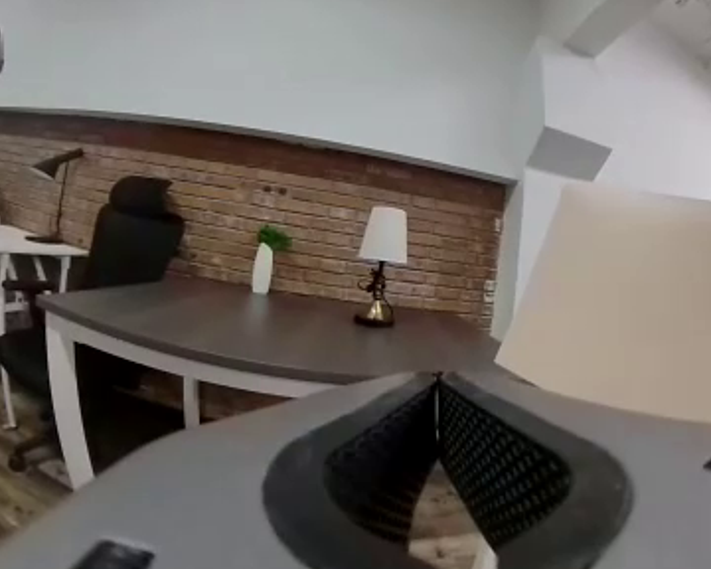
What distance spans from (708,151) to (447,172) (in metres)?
2.28

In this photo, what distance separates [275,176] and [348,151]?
0.37 meters

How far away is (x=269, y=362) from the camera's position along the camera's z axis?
60.3 cm

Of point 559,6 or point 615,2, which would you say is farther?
point 559,6

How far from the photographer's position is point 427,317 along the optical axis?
123.4cm

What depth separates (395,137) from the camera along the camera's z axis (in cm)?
120.8

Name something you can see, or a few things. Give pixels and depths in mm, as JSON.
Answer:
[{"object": "dark table", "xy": [257, 330], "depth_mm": 798}]

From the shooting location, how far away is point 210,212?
1398 millimetres

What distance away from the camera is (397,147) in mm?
1212

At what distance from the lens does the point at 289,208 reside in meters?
1.38

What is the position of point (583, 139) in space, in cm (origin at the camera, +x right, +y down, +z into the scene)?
(99.5, -62.4, 95.4)

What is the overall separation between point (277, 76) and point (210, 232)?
2.597 feet

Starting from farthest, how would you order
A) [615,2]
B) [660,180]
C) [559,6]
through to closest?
[660,180] > [559,6] > [615,2]

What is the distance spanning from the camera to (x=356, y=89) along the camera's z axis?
119.6 cm

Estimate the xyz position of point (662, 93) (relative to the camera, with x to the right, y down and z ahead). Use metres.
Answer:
(2.127, -1.287, 1.088)

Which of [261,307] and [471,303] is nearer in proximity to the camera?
[261,307]

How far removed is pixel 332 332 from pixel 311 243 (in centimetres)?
62.4

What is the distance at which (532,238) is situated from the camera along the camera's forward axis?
1.16 m
